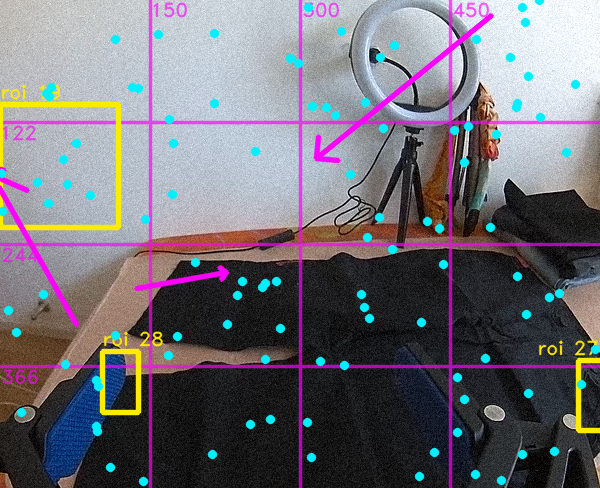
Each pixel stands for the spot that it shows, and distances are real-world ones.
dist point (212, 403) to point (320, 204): 46.6 centimetres
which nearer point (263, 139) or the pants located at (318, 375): The pants located at (318, 375)
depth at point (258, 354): 36.8 centimetres
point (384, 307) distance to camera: 39.4 centimetres
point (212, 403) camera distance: 29.6 centimetres
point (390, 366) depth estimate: 33.7 centimetres
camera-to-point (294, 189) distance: 65.0 centimetres
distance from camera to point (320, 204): 66.8 centimetres
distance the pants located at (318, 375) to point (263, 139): 44.6 centimetres
